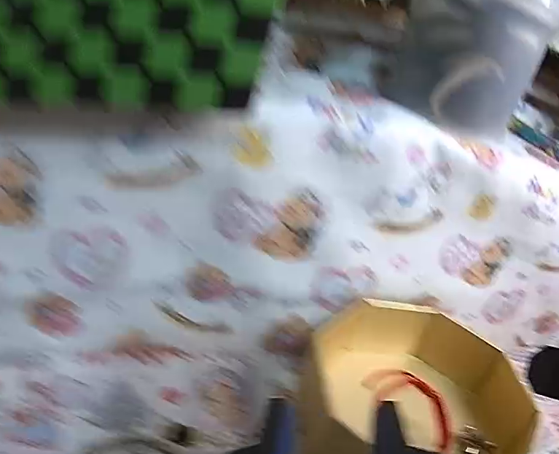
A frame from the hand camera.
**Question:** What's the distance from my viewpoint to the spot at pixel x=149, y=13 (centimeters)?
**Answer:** Approximately 13.2 cm

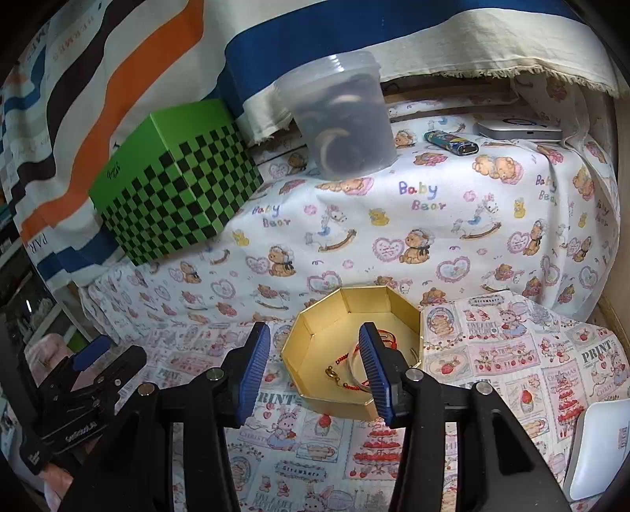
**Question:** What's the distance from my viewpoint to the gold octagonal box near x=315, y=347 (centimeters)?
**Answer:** Approximately 24.1 cm

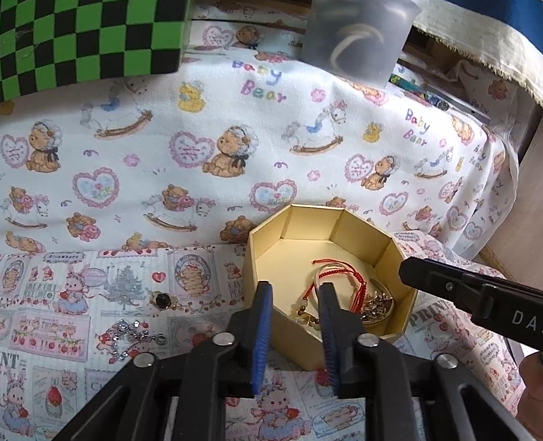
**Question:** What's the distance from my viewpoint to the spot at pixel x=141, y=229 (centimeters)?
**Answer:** Approximately 18.8 cm

